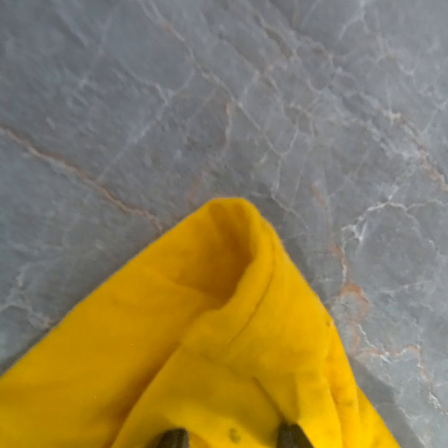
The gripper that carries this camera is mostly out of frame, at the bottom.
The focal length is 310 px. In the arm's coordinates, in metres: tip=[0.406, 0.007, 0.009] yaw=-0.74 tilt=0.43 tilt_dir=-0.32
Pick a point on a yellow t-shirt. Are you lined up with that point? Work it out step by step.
Yellow t-shirt: pixel (201, 344)
Where the gripper would land: (232, 436)
Error right in the image ≈ -0.009 m
Error up in the image ≈ 0.032 m
Image right, in the arm's axes = (cos(yaw), sin(yaw)) = (cos(-0.74), sin(-0.74)) = (0.738, -0.674)
Image up, in the arm's axes = (-sin(yaw), cos(yaw)) = (0.674, 0.738)
Move = error right × image right + error up × image up = -0.009 × (0.738, -0.674) + 0.032 × (0.674, 0.738) = (0.015, 0.030) m
Target = tip + move = (0.406, 0.007) + (0.015, 0.030) = (0.421, 0.037) m
Length of the move = √(0.015² + 0.030²) = 0.034 m
Lined up (within 0.02 m)? 0.034 ≥ 0.02, so no
